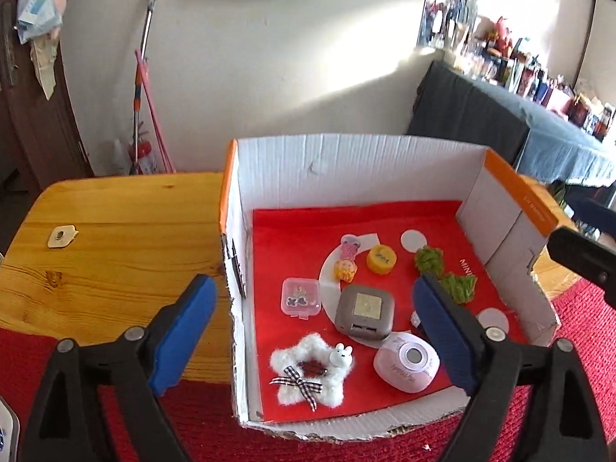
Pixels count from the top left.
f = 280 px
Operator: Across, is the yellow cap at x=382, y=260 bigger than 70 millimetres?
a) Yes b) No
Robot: b) No
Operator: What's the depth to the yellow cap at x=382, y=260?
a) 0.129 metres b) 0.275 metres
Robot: b) 0.275 metres
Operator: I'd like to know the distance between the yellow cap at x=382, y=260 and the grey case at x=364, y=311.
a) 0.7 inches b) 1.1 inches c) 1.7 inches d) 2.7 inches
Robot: d) 2.7 inches
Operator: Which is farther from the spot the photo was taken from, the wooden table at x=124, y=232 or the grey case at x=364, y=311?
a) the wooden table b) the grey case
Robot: a) the wooden table
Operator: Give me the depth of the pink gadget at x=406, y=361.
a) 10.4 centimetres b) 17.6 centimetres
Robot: b) 17.6 centimetres
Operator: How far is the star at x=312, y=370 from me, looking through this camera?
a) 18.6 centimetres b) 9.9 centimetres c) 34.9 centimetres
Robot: a) 18.6 centimetres
